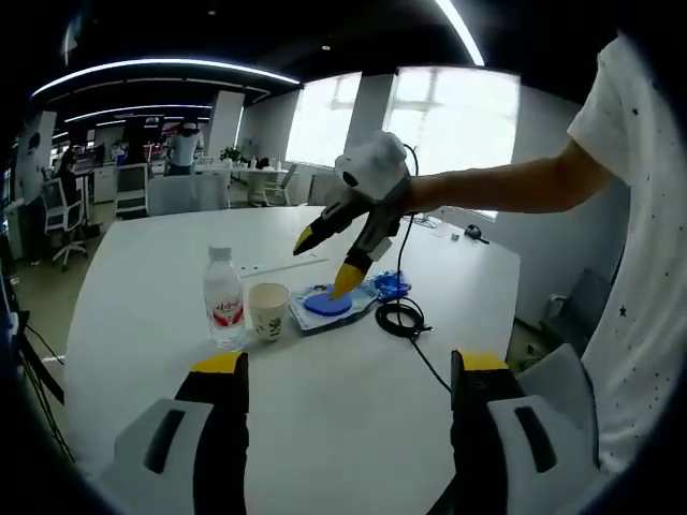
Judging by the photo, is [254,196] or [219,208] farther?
[254,196]

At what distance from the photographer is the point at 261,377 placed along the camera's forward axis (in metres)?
0.276

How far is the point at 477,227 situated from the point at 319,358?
1704mm

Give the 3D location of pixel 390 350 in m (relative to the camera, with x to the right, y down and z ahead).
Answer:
(0.075, 0.177, 0.388)

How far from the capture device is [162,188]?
30.64 inches

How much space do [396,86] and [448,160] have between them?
1.403 meters

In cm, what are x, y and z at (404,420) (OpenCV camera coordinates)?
(7.7, 23.4, 25.0)

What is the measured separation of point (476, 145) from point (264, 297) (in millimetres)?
2642

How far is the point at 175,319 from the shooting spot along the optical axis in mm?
314

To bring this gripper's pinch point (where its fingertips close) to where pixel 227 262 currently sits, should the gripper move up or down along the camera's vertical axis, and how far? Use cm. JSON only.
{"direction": "up", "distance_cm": 4.1}

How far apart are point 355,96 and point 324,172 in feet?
4.690

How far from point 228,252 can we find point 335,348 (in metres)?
0.238

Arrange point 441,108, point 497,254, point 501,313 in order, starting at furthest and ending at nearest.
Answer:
point 441,108, point 497,254, point 501,313

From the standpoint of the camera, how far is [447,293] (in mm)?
642

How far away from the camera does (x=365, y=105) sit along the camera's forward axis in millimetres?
2872

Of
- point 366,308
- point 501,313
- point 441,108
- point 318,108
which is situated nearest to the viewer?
point 366,308

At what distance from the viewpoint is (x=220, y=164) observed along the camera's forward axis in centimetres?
304.0

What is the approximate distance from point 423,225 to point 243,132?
6.587 metres

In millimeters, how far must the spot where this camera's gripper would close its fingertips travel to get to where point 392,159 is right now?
194

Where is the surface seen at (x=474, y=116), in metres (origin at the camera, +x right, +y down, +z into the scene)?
(1.451, -1.603, 1.952)

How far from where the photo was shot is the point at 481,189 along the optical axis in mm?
250

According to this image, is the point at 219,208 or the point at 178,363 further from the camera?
the point at 219,208

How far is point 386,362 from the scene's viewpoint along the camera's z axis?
14.07 inches

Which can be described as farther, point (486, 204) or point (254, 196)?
point (254, 196)

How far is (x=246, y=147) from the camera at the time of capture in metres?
5.358

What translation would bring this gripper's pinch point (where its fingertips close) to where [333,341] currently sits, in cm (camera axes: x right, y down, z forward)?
(-2.6, 10.4, 25.8)

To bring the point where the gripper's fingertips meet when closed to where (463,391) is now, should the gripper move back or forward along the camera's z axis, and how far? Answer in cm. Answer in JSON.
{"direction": "back", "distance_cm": 5.1}
